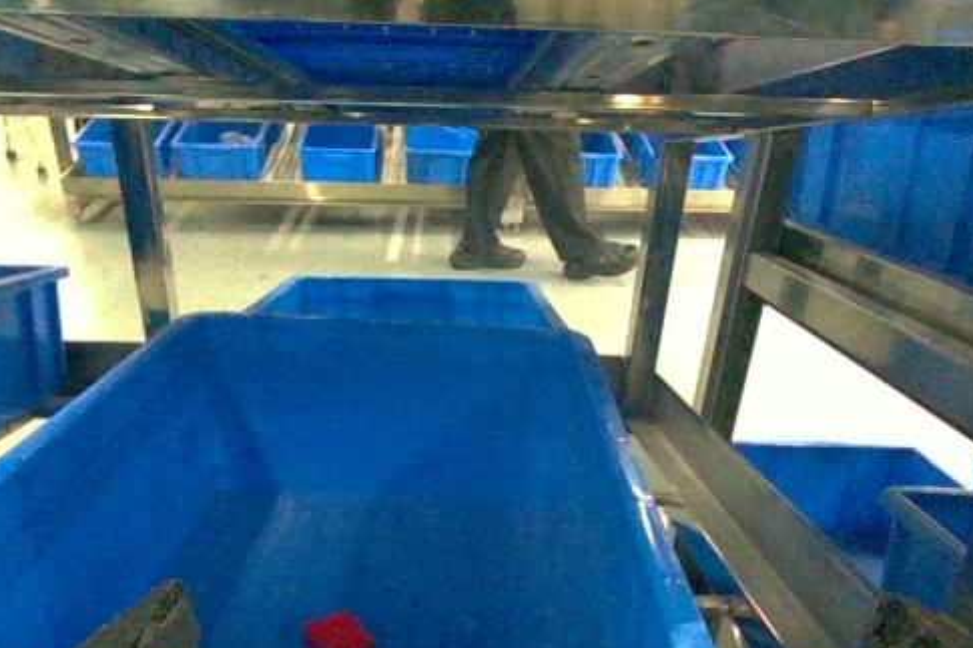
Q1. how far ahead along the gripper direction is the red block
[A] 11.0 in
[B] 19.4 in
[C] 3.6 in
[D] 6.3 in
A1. [A] 11.0 in

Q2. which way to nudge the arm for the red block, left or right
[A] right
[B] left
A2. [B] left

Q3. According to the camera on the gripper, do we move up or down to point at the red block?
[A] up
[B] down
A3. [B] down

